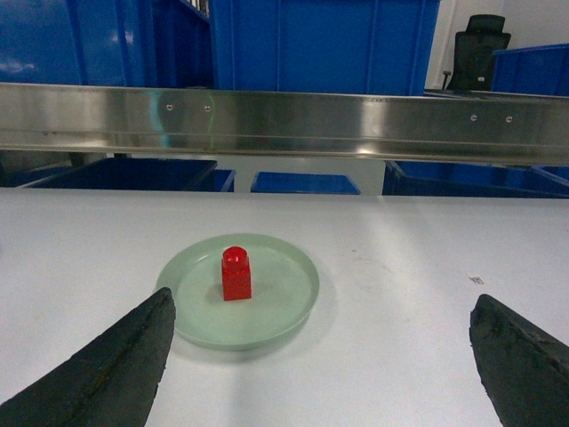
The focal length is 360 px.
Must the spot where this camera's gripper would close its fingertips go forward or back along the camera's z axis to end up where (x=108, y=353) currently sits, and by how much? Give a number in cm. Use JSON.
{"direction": "back", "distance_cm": 3.0}

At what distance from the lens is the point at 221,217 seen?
554mm

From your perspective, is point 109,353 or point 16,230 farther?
point 16,230

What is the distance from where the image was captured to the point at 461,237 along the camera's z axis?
537 mm

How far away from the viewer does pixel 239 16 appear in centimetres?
49.1

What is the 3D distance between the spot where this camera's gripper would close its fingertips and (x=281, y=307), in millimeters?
298

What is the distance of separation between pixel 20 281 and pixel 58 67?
1.003 feet

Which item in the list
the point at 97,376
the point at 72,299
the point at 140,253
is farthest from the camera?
the point at 140,253

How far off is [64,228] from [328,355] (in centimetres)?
41.7

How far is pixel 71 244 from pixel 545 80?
1.274m

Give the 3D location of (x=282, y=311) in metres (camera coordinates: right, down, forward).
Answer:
(-0.010, 0.099, 0.383)

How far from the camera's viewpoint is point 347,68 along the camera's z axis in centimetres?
52.5

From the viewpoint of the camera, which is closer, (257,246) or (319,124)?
(257,246)

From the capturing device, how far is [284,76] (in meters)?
0.524

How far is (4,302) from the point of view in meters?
0.386

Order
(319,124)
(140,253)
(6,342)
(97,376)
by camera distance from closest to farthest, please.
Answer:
1. (97,376)
2. (6,342)
3. (140,253)
4. (319,124)

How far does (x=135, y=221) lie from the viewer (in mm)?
531

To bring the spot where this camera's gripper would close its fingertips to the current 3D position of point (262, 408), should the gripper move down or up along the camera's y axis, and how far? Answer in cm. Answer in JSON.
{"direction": "down", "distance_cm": 13.4}

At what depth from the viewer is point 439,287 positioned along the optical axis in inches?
17.06

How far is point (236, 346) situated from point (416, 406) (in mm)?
165

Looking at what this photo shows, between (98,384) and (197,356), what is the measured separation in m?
0.291

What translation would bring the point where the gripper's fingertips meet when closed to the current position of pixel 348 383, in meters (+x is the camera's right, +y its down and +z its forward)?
(0.042, 0.123, 0.214)

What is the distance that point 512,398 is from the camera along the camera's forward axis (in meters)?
0.083

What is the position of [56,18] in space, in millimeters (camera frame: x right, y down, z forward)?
(-319, -274, 482)

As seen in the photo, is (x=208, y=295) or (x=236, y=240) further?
(x=236, y=240)

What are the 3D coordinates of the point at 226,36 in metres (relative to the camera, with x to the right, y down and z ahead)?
(-0.092, -0.260, 0.501)

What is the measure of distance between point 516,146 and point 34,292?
705 millimetres
